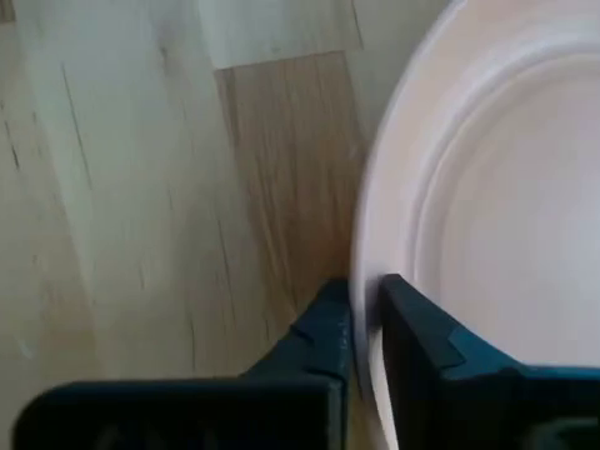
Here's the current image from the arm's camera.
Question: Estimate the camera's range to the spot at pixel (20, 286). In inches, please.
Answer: 4.0 inches

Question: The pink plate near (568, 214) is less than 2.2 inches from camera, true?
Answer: No

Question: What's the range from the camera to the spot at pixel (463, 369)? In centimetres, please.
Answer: 6.0 centimetres

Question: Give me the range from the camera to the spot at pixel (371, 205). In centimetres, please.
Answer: 10.0 centimetres

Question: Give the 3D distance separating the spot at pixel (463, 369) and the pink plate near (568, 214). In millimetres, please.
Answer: 84 millimetres

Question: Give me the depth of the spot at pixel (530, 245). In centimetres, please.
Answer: 11.5 centimetres

